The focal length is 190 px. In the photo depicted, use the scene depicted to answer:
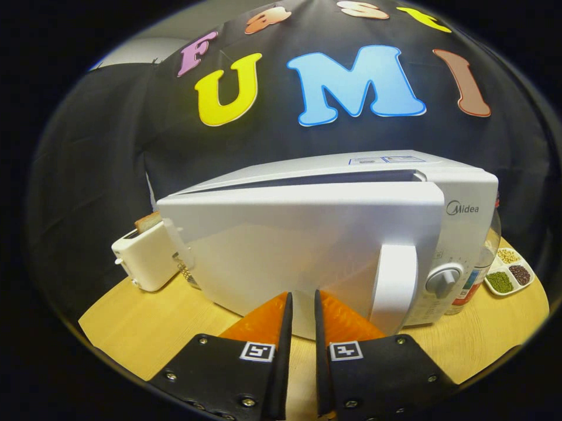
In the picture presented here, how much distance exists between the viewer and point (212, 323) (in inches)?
10.93

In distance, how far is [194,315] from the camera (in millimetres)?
306

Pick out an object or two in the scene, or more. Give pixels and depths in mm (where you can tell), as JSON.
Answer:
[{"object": "bottle", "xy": [480, 269]}, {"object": "toaster", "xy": [146, 260], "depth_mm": 378}, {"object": "white microwave", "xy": [336, 234], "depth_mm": 110}, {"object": "door handle", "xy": [394, 286]}, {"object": "wooden table", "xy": [160, 327]}]

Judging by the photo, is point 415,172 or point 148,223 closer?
point 415,172

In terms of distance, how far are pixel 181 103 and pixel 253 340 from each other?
0.93 m

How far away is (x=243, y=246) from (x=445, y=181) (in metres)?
0.17

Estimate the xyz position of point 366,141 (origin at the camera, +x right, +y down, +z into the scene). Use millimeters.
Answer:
(213, -209, 429)

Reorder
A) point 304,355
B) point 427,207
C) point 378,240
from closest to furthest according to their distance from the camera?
point 427,207 → point 378,240 → point 304,355

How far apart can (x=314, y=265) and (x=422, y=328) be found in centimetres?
22.9

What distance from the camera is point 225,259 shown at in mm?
191

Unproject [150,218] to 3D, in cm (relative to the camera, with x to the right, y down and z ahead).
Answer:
(-35.8, 2.1, 43.7)

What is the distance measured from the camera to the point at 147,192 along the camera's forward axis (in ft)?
2.79

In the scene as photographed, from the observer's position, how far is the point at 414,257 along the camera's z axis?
0.271ft

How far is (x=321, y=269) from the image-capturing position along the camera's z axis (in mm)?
128

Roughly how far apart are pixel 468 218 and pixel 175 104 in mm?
1008

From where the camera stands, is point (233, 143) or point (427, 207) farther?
point (233, 143)

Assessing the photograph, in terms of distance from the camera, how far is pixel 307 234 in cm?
12.1

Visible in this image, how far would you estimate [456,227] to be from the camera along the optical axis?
0.10 metres
